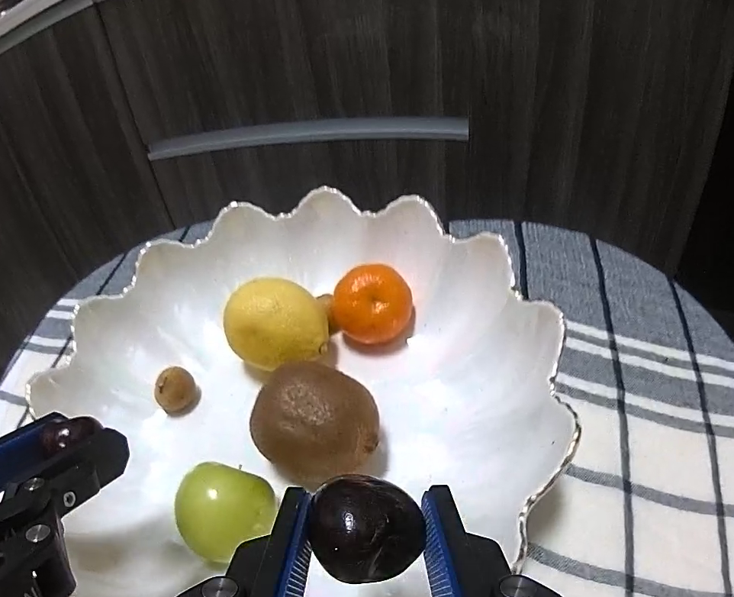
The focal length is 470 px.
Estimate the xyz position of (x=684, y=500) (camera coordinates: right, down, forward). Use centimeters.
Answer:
(17.7, 10.3, 19.9)

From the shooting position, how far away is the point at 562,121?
657mm

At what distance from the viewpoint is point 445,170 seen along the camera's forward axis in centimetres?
76.6

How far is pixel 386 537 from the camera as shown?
9.7 centimetres

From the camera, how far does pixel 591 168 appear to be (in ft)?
2.29

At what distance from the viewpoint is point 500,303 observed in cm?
24.8

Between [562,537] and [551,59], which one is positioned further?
[551,59]

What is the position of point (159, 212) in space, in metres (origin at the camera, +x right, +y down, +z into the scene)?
(-0.435, -0.194, 0.921)

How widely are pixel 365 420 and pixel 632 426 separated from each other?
6.35 inches

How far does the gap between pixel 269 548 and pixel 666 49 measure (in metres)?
0.77

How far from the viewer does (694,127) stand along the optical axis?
0.59 metres

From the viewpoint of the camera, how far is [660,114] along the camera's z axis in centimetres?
59.7

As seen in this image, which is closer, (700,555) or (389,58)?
(700,555)

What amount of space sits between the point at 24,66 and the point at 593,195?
110.2 centimetres

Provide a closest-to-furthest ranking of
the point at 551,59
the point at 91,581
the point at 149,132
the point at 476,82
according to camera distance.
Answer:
the point at 91,581, the point at 551,59, the point at 476,82, the point at 149,132

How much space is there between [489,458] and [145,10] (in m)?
0.82

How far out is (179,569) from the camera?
192 millimetres

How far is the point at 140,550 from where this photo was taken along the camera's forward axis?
19.5 cm

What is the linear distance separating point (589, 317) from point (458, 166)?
50.7cm

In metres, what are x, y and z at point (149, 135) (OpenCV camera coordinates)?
(-0.407, -0.324, 0.794)

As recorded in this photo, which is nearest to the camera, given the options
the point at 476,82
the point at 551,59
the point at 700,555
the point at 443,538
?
the point at 443,538

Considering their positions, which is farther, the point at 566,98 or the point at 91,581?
the point at 566,98

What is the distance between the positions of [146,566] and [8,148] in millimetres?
1077
